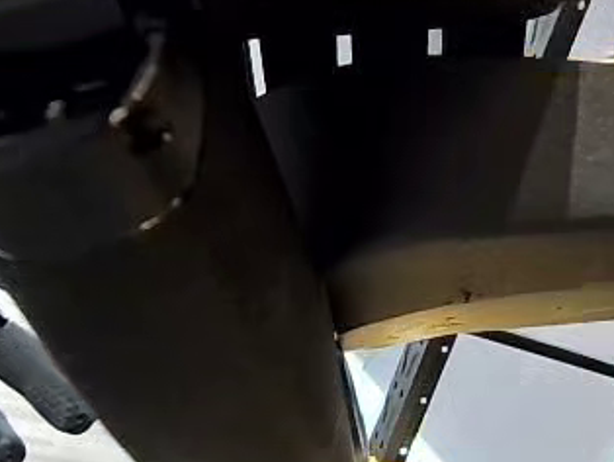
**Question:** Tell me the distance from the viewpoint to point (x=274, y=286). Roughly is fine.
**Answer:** The depth is 7 centimeters.

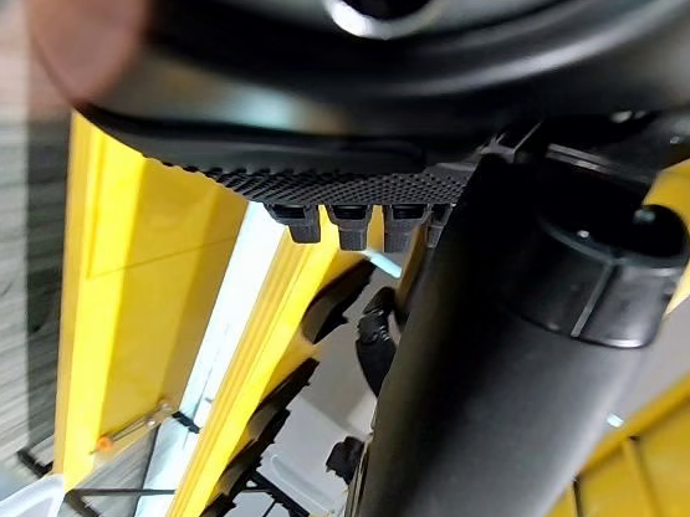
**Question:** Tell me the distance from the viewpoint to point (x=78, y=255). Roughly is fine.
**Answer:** The depth is 74 centimeters.

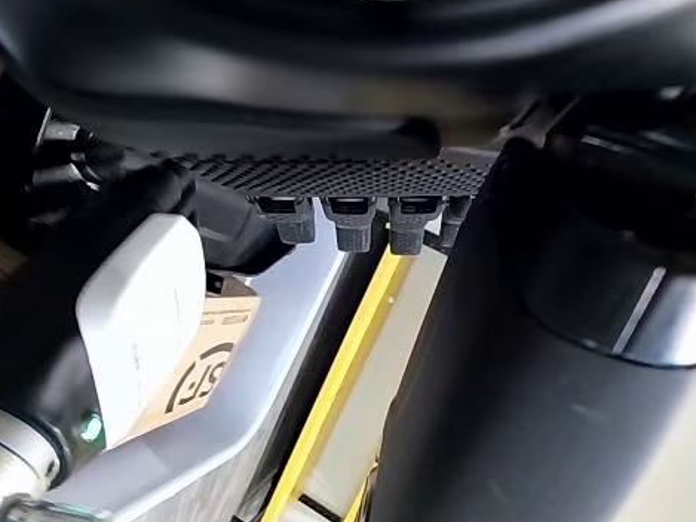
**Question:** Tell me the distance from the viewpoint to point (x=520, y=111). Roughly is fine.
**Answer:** The depth is 5 centimeters.

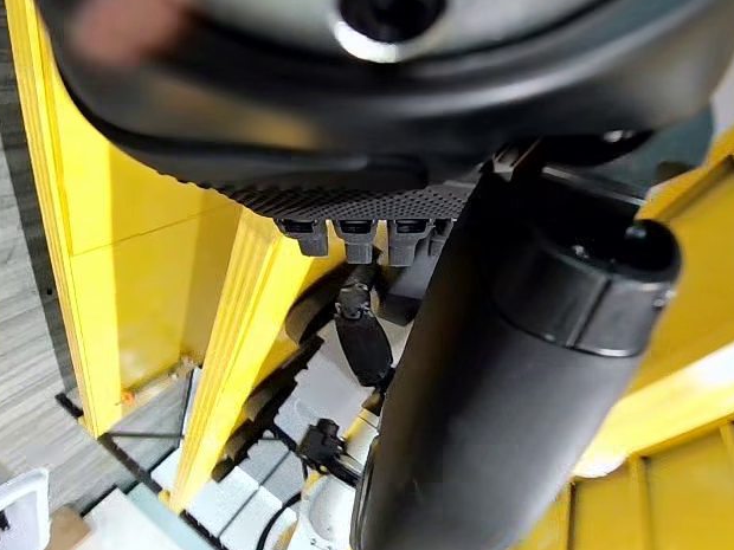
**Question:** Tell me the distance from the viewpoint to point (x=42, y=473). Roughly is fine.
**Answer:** The depth is 56 centimeters.

